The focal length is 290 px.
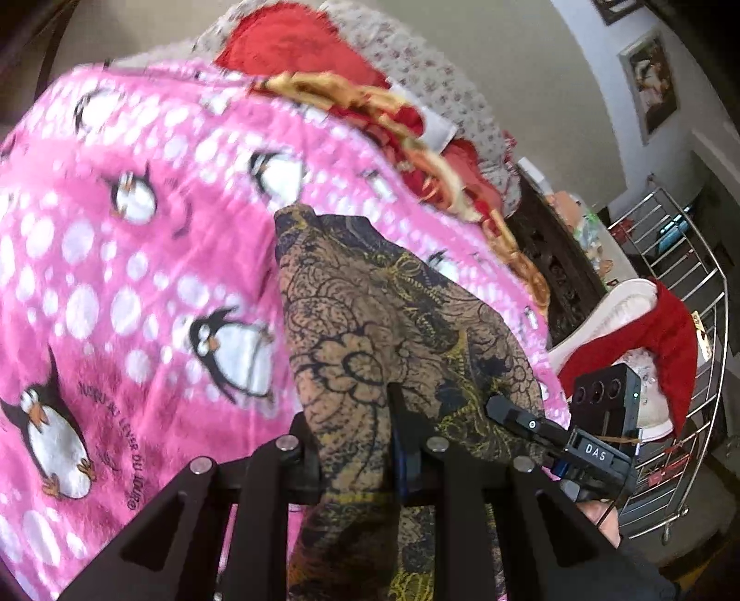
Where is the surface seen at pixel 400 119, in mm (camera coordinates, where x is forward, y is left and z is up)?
(318, -60, 270)

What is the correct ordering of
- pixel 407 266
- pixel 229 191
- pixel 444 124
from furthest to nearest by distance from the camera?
pixel 444 124
pixel 407 266
pixel 229 191

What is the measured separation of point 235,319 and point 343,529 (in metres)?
0.121

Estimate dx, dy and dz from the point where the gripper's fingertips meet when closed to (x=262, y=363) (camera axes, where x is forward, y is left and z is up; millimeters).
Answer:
(20, 53, 9)

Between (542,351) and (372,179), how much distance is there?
43.6 centimetres

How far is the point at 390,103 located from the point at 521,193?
1290 mm

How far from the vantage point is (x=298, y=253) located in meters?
0.140

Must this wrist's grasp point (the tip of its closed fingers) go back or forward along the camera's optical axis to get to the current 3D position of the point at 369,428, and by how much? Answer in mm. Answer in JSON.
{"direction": "back", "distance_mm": 43}

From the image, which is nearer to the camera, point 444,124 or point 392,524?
point 392,524

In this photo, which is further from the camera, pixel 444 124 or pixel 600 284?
pixel 600 284

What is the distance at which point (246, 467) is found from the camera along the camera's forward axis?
7.4 cm

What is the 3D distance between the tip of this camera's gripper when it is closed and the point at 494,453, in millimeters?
99

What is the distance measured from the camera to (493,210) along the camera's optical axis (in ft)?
1.694

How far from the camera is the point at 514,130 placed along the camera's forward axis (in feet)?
3.466

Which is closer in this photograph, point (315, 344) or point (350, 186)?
point (315, 344)

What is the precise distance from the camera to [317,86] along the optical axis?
0.243 meters

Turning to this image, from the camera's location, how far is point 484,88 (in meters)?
0.869

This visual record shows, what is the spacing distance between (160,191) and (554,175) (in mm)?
1980

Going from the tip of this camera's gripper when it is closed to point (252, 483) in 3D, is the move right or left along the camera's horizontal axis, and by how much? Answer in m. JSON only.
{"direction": "left", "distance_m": 0.027}

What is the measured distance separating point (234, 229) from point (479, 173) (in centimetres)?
101.7

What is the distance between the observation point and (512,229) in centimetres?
126.1

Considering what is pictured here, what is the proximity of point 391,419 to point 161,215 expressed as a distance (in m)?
0.167

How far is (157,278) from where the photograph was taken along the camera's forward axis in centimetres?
12.0

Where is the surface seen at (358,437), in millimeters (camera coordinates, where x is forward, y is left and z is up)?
(86, 0, -39)

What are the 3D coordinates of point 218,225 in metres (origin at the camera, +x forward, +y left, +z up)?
(0.162, 0.091, 0.059)

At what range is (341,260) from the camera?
0.514ft

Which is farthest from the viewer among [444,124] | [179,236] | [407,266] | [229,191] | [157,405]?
[444,124]
